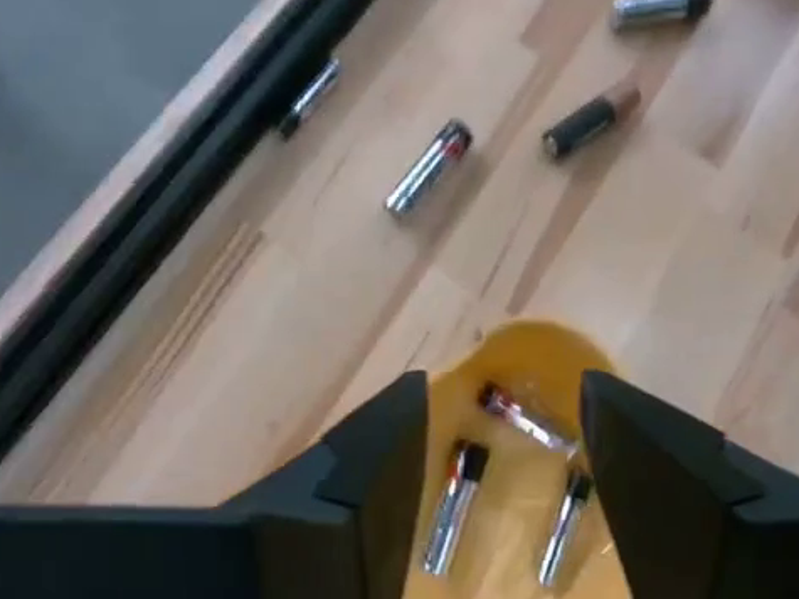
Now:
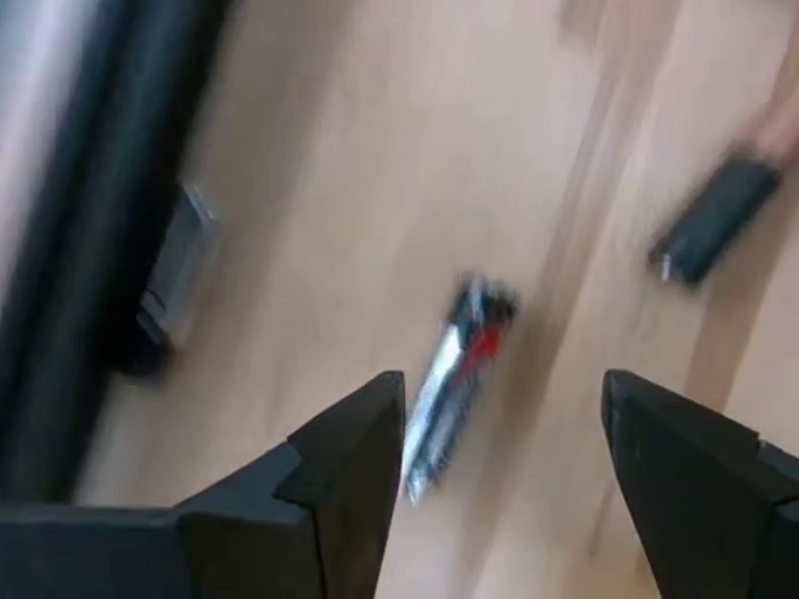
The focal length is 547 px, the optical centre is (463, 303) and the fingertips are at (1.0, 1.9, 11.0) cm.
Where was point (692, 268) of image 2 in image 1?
[562, 145]
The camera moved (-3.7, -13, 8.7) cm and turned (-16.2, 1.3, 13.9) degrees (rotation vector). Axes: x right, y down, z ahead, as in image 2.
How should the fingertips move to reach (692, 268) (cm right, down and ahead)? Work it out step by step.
In image 1: (562, 145)
Lens distortion: small
Without the rotation = (562, 145) rotated by (16.2, -1.3, -13.9) degrees = (495, -62)
Parallax in y = -62 - 268 = -330 px
Pixels from centre = -62 - 303 = -365 px
Depth = (focal length * move down - pixels from centre * move ahead) / parallax = (547 * (-13) - (-365) * 8.7) / (-330) = (-7111 - (-3175.5)) / (-330) = -3935.5 / (-330) = 11.9 cm
Right of the camera = (x - centre x) * depth / focal length = (692 - 463) * 11.9 / 547 = 5.0 cm
Down from the camera = (y - centre y) * depth / focal length = (268 - 303) * 11.9 / 547 = -0.8 cm
Offset = (right, down, depth) - fingertips = (5.0, -0.8, 11.9) - (1.0, 1.9, 11.0) = (4.0, -2.7, 0.9) cm
Between the fingers? no
